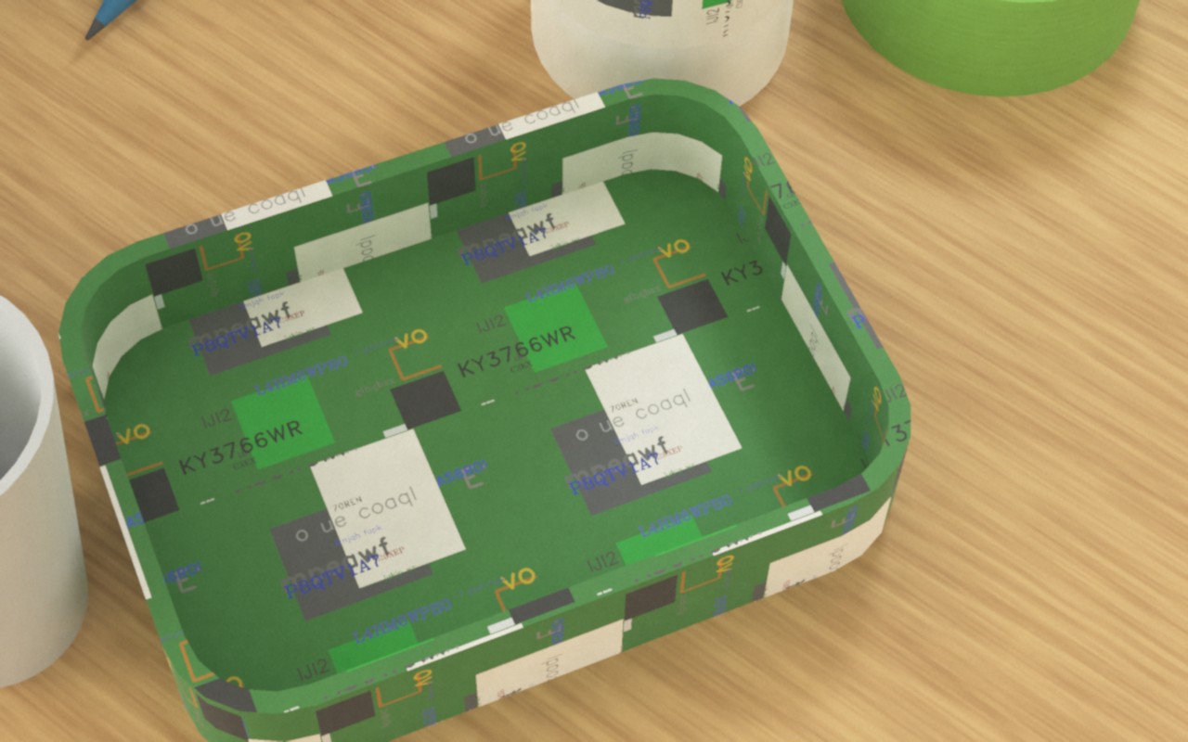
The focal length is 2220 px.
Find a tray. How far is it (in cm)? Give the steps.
Location: (481, 415)
Endpoints: (125, 539), (848, 287)
Size in pixels = √((848 − 125)² + (539 − 287)²) = 766 px
True size ≈ 22.0 cm
Distance = focal length × true size / size in pixels = 2220 × 22.0 / 766 = 63.8 cm
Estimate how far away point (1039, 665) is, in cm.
63.9
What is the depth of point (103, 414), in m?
0.629
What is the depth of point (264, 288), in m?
0.695
